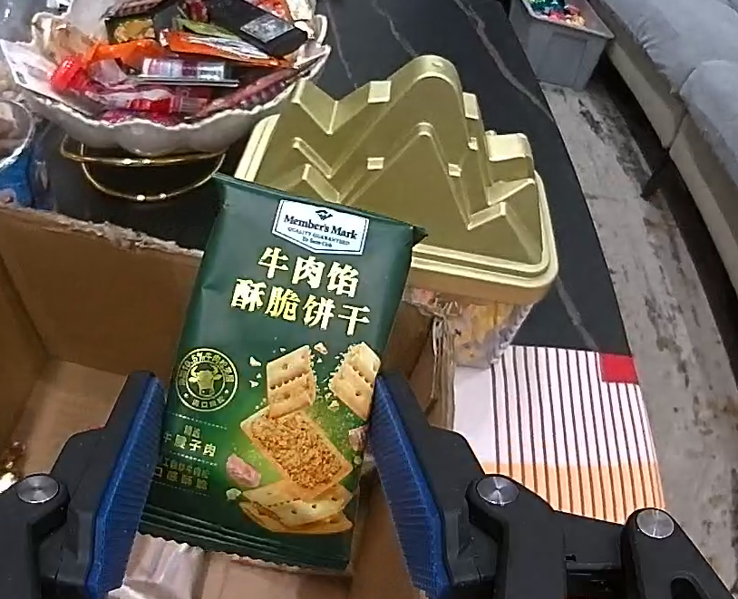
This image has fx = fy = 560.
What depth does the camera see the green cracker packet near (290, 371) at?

12cm

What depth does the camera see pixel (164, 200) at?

45cm

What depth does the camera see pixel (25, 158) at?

28cm

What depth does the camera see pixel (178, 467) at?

11cm

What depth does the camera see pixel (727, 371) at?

96cm

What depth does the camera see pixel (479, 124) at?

30cm

